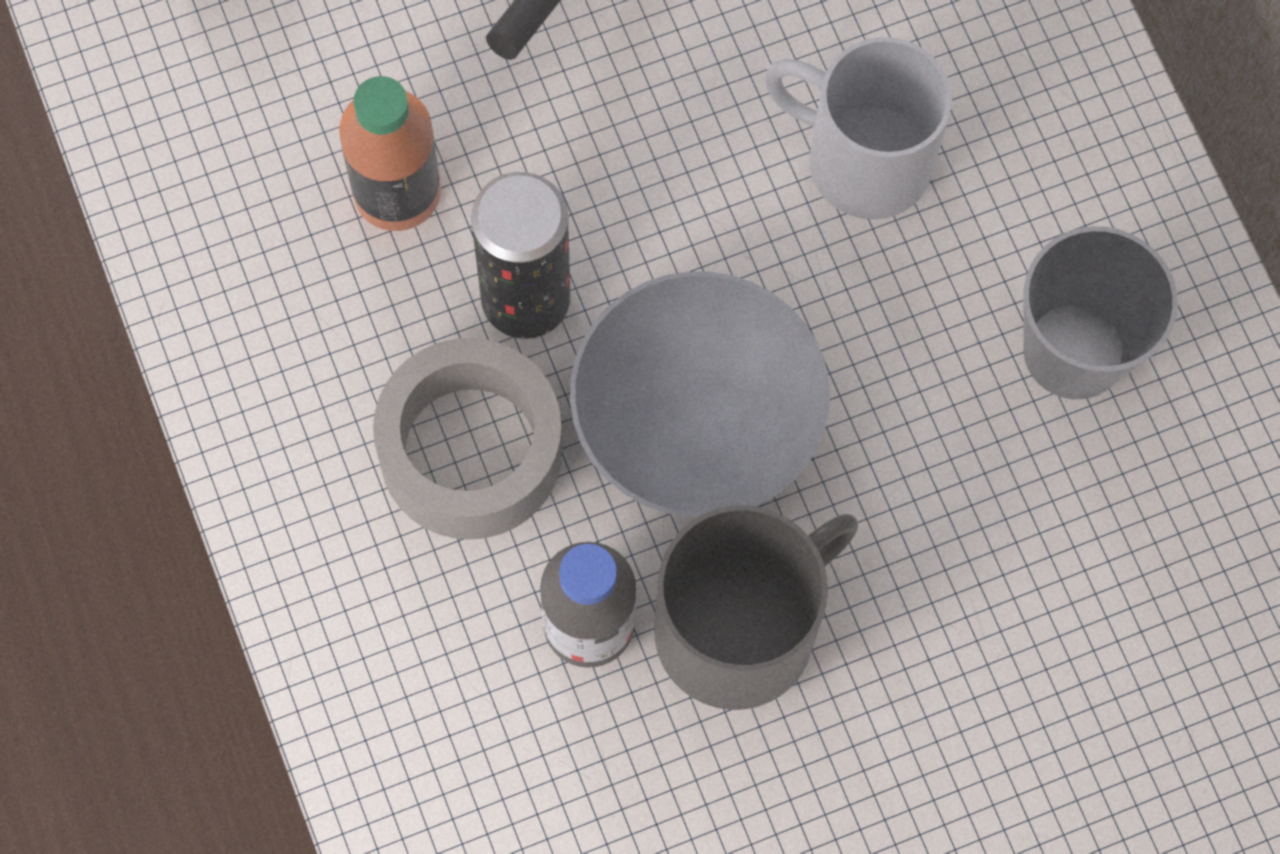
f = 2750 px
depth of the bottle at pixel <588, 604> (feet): 5
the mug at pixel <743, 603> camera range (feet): 5
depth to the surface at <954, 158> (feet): 5
